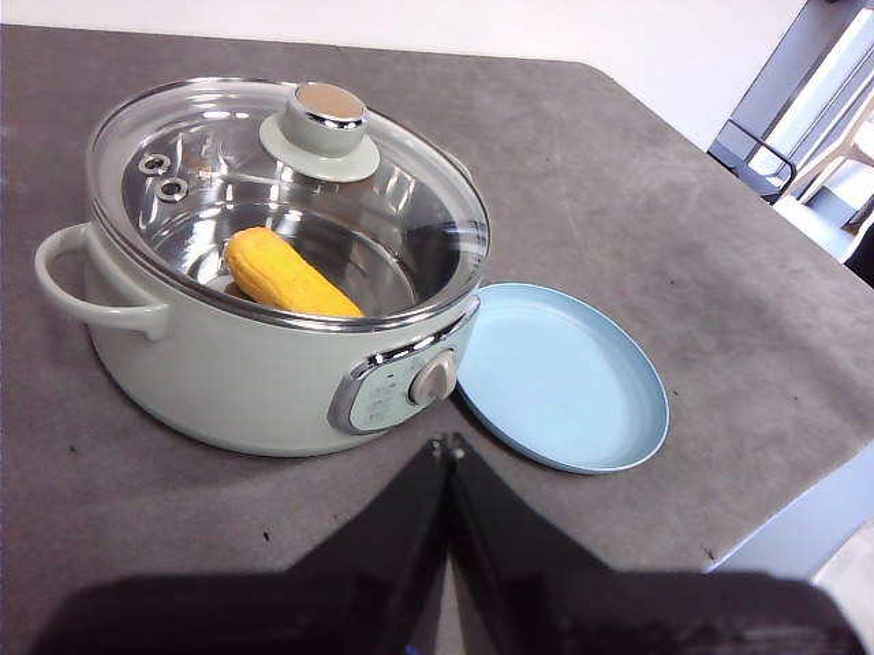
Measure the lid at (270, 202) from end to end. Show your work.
Actual span ≈ 23.9 cm
Edge pixels: (92, 192), (485, 216)
Span in pixels = sqrt((485 - 92)^2 + (216 - 192)^2) = 394 px
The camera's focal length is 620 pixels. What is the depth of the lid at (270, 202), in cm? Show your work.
Distance = focal length * actual span / span in pixels = 620 * 23.9 / 394 = 37.6 cm
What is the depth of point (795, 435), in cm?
58.9
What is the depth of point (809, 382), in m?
0.658
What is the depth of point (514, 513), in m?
0.094
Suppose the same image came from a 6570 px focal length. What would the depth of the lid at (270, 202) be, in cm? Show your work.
Distance = focal length * actual span / span in pixels = 6570 * 23.9 / 394 = 398.5 cm
